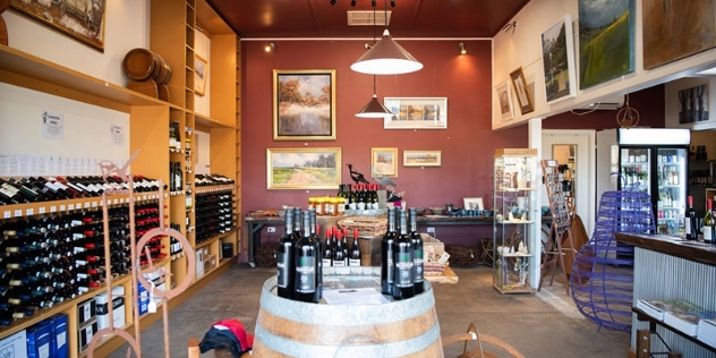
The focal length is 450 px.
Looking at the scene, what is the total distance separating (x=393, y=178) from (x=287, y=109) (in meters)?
2.20

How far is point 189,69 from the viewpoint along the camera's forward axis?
5793 mm

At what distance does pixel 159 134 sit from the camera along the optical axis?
488 cm

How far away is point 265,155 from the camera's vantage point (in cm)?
784

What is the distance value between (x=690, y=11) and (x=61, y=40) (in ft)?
15.7

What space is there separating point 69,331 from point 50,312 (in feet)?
1.35

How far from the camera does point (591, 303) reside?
4184 millimetres

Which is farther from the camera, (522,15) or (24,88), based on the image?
(522,15)

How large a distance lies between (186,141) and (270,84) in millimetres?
2634

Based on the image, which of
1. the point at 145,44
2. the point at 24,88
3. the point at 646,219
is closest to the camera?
the point at 24,88

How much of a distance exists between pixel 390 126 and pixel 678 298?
5.28 m

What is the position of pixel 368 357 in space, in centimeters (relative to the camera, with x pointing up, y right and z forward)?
(-50, 3, 126)

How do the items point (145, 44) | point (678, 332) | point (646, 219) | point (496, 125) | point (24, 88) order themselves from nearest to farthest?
point (678, 332) → point (24, 88) → point (646, 219) → point (145, 44) → point (496, 125)

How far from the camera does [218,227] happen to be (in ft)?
22.2

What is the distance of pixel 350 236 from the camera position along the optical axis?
3604mm

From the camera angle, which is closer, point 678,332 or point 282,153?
point 678,332

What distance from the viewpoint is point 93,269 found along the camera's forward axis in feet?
12.0

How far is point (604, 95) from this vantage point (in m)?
4.36

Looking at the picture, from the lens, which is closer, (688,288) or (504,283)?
(688,288)

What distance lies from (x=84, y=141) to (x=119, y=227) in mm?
891

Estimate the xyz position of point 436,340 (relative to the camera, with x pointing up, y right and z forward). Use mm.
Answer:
(-517, 252, 1446)

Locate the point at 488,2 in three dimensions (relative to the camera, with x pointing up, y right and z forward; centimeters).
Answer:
(245, 182, 629)

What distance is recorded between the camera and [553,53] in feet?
17.2
